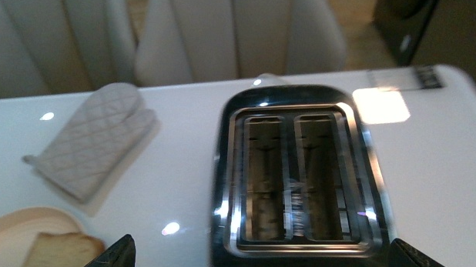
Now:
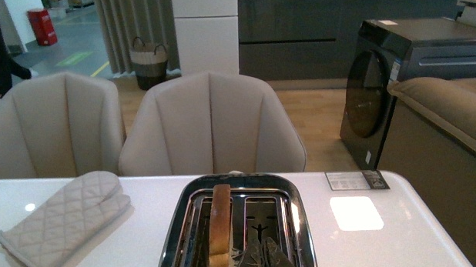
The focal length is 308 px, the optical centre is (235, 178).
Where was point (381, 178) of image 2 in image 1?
[434, 74]
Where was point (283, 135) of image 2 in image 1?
[318, 26]
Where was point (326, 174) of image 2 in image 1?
[370, 72]
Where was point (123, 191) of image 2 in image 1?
[146, 105]
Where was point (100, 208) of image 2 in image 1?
[126, 126]
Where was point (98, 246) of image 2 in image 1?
[131, 166]
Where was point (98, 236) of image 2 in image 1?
[129, 156]
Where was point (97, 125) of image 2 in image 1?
[103, 26]
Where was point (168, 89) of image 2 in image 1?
out of view
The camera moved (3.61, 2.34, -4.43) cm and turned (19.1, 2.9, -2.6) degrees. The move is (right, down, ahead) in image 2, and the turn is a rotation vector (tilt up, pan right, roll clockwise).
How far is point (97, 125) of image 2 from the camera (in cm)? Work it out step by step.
Match in image 1: (103, 26)
Lens distortion: small
Corrected for the turn = (103, 26) rotated by (-19.1, -2.9, 2.6) degrees = (103, 132)
Parallax in y = 132 − 125 = 7 px, too small to triangulate
Estimated depth ≈ 87.6 cm
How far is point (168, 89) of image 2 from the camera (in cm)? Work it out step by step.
Match in image 1: out of view, so can't triangulate
Estimated depth ≈ 83.7 cm
